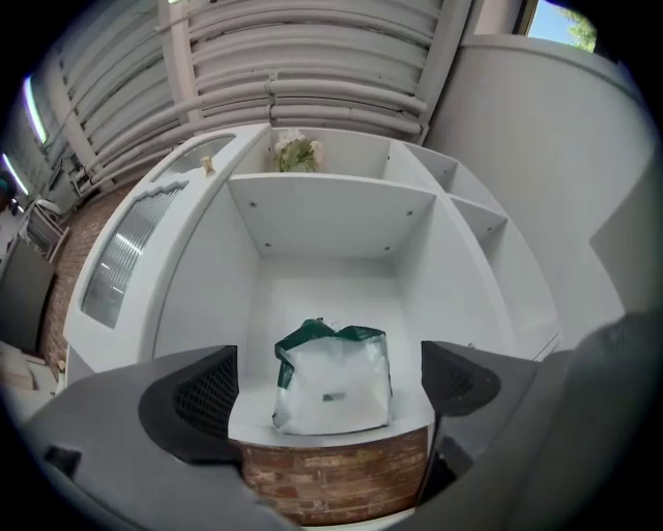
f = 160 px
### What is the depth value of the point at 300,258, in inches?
About 18.0in.

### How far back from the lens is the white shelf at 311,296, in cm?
It's 40.4cm away.

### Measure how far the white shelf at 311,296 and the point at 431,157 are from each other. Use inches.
Roughly 26.4in in a straight line.

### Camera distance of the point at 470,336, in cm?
Around 18.0cm.

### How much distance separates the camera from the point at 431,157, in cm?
47.4cm.

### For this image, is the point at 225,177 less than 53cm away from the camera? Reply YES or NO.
YES

